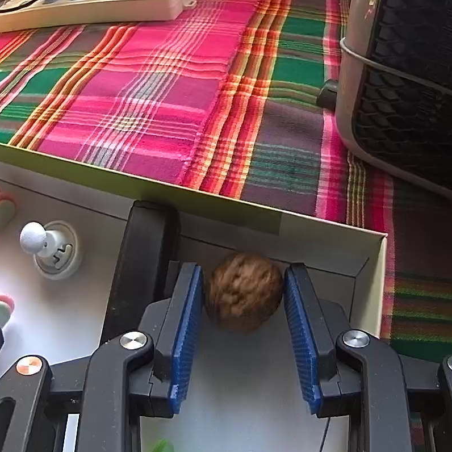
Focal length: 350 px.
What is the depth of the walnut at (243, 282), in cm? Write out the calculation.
Physical size ≈ 2.7 cm
Edge pixels: (235, 331), (249, 252)
Size in the image = √((249 - 235)² + (331 - 252)²) = 80 px
Depth = focal length · physical size / size in the image = 350 · 2.7 / 80 = 11.8 cm
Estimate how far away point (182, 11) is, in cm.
30.5
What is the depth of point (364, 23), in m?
0.12
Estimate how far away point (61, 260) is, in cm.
12.8
